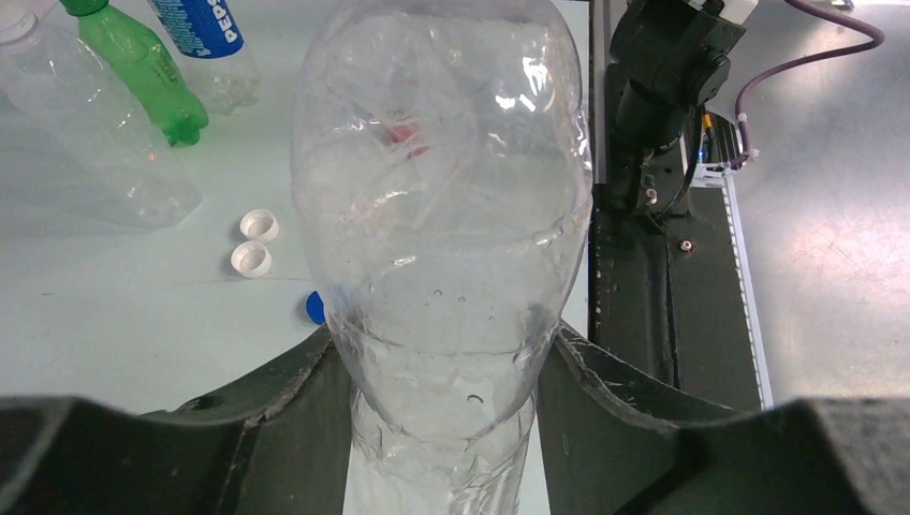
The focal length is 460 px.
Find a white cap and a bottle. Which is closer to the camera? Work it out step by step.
White cap: pixel (251, 258), depth ≈ 40.8 cm
Bottle: pixel (61, 85), depth ≈ 30.1 cm
Comparison: 30.1 < 40.8
Closer: bottle
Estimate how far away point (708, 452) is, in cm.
5.0
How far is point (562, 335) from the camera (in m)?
0.115
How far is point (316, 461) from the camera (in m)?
0.091
